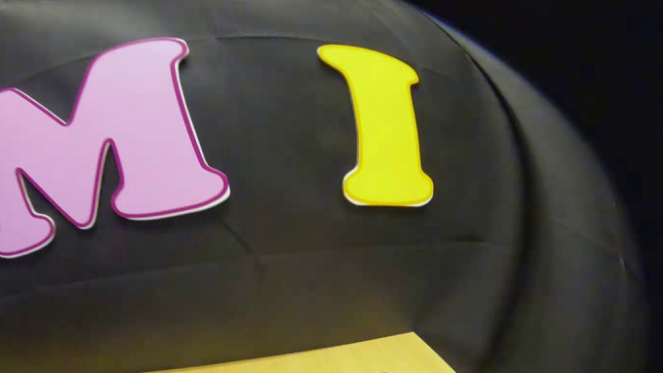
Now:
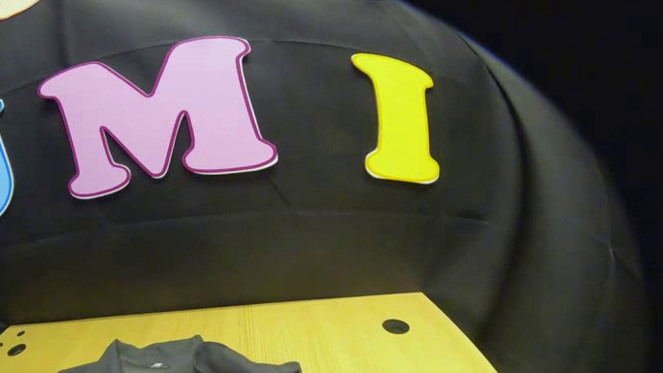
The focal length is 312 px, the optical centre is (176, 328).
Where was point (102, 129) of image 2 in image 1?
[18, 172]
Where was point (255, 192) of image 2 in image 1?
[206, 237]
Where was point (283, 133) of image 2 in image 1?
[237, 157]
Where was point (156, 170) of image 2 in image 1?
[83, 219]
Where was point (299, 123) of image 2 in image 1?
[256, 142]
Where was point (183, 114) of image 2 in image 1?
[109, 143]
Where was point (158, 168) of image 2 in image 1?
[85, 216]
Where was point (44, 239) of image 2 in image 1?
out of view
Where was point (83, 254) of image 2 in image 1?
[20, 316]
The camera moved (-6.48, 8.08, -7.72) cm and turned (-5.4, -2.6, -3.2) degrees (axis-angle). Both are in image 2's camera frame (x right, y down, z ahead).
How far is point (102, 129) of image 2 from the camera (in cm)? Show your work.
Same point in image 1: (18, 172)
Lens distortion: too large to triangulate
Depth by eye ≈ 39.6 cm
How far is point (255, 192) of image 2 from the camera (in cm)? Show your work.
Same point in image 1: (206, 237)
Lens distortion: too large to triangulate
Depth by eye ≈ 46.1 cm
